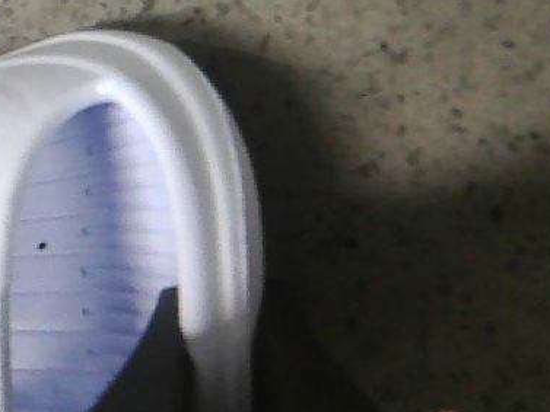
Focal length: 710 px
The surface at (317, 141) lies at roughly 13.6 centimetres from the camera.
The surface at (331, 216) lies at roughly 13.5 centimetres from the camera.
The surface at (21, 380) lies at roughly 15.6 centimetres from the camera.
